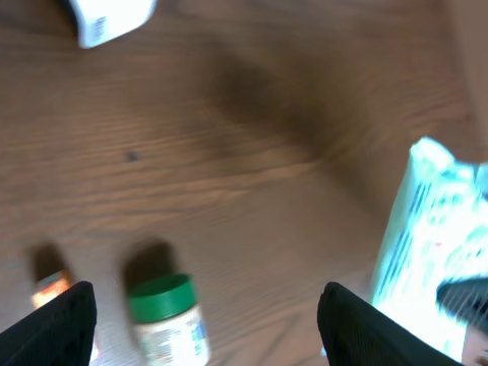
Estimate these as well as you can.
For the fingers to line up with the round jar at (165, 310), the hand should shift 35 millimetres to the left.
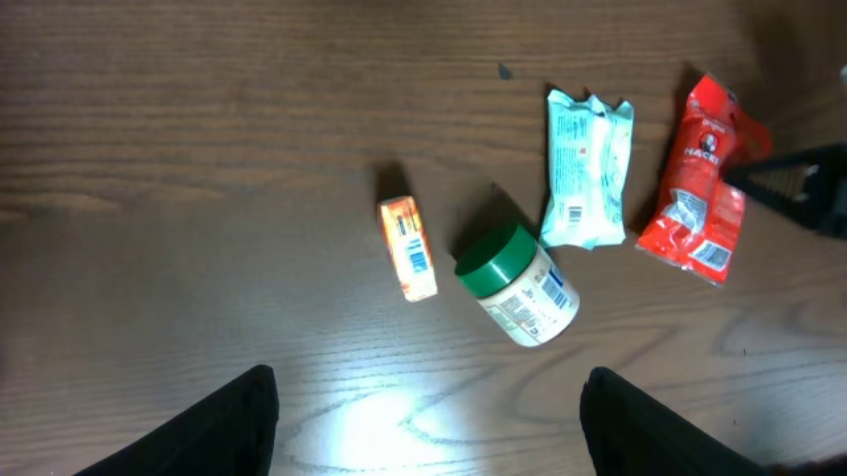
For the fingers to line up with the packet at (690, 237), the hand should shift 234 millimetres to the right.
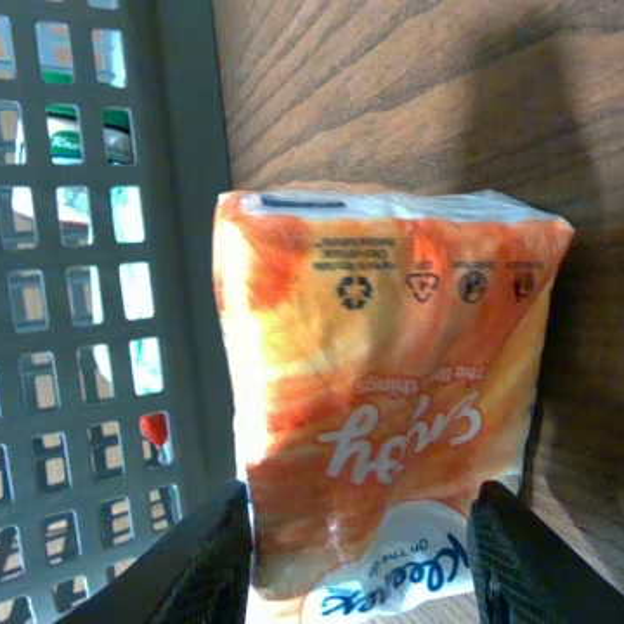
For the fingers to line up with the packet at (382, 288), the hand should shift 5 millimetres to the right.
